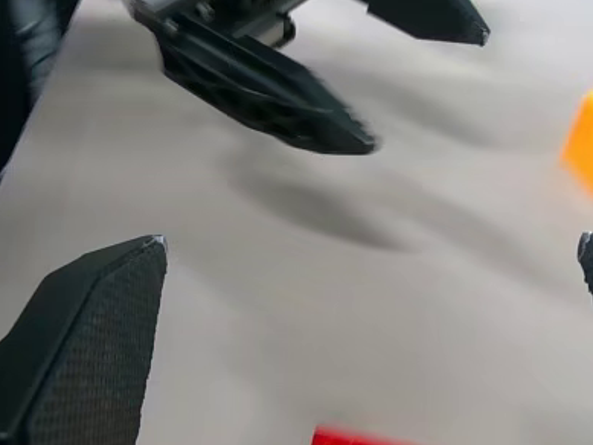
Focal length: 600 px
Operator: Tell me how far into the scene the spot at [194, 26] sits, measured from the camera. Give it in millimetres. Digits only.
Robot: 193
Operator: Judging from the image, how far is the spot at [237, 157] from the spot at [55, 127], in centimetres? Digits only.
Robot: 8.8
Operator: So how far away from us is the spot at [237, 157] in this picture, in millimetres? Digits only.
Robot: 257
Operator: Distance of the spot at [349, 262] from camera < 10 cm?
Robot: no
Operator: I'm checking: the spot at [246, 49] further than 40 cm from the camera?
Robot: no
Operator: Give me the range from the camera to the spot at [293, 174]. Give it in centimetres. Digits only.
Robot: 25.1
